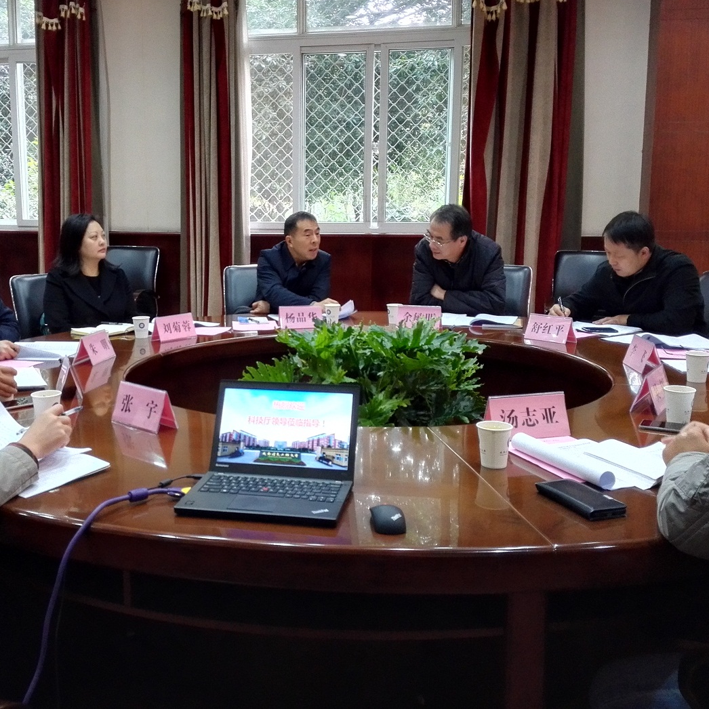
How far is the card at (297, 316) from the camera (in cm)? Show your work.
Opposite edges: (278, 315), (322, 315)
True size ≈ 21.1 cm
Size in pixels = 322 - 278 = 44 px
Focal length ≈ 850 px
Distance from the camera = focal length × true size / size in pixels = 850 × 21.1 / 44 = 407.6 cm
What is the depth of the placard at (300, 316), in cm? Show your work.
Opposite edges: (278, 317), (322, 316)
True size ≈ 20.9 cm
Size in pixels = √((322 - 278)² + (317 - 316)²) = 44 px
Distance from the camera = focal length × true size / size in pixels = 850 × 20.9 / 44 = 403.8 cm
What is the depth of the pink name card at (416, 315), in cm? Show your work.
Opposite edges: (397, 315), (441, 317)
True size ≈ 20.8 cm
Size in pixels = √((441 - 397)² + (317 - 315)²) = 44 px
Distance from the camera = focal length × true size / size in pixels = 850 × 20.8 / 44 = 401.8 cm
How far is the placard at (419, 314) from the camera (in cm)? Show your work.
Opposite edges: (397, 315), (441, 317)
True size ≈ 20.8 cm
Size in pixels = √((441 - 397)² + (317 - 315)²) = 44 px
Distance from the camera = focal length × true size / size in pixels = 850 × 20.8 / 44 = 401.8 cm
